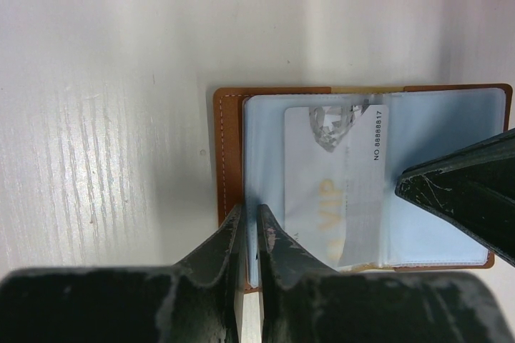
**Question:** Is the wallet at <463, 110> inside 20 cm of the manipulator's finger tips? Reply YES or NO.
**Answer:** YES

